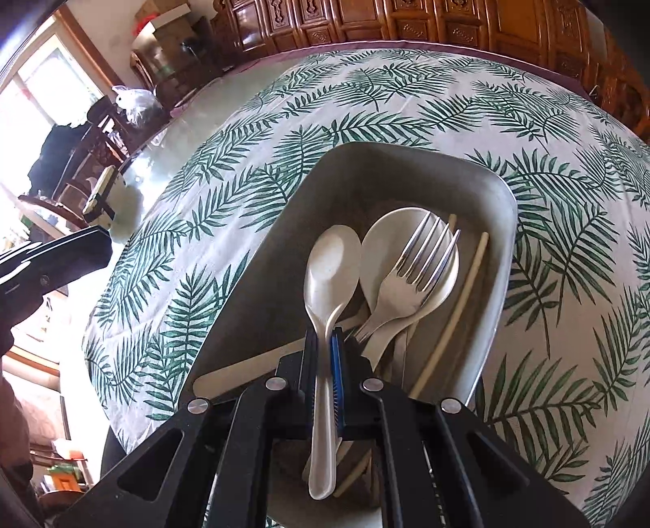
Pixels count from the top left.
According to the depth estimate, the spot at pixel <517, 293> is 12.7cm from the camera.
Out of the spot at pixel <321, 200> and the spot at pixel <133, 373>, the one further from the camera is the spot at pixel <133, 373>.
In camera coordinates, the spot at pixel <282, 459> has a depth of 12.5cm.
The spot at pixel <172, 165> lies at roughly 36.1cm from the camera.
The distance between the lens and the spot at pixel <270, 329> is 15.6cm.
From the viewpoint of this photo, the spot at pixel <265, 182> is 24.0cm away.
